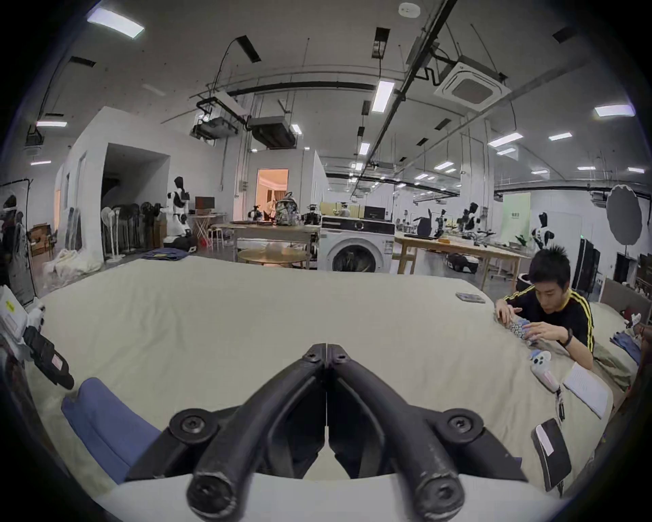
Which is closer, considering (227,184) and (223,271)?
(223,271)

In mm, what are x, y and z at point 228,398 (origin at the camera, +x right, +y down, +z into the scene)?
(-166, 233, 247)

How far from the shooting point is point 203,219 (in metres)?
4.145

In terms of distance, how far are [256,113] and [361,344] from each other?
24.356 ft

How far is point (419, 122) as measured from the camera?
6013 millimetres

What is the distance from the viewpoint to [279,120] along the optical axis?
431.6 centimetres

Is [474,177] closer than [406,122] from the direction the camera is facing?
Yes

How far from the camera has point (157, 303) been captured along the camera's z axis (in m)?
0.462

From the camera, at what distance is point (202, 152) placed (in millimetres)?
4546

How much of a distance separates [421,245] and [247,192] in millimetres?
6399

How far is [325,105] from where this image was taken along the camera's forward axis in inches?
227.93

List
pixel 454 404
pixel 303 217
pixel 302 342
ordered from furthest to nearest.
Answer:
pixel 303 217
pixel 302 342
pixel 454 404

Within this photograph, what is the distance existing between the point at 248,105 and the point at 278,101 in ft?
4.644

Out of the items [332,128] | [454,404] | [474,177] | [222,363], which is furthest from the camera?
[332,128]

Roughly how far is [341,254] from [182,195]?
11.426 feet

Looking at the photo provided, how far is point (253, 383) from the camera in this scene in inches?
11.52

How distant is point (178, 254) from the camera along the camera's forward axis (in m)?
0.930

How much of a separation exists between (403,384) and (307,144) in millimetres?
9692

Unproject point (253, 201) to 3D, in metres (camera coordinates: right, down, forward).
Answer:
(-2.566, -2.104, 6.340)

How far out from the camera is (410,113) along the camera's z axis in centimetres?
548.2

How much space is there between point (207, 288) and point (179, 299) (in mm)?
138

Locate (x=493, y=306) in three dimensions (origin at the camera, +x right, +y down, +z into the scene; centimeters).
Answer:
(76.4, 20.4, 64.6)

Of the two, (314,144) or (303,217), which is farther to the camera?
(314,144)
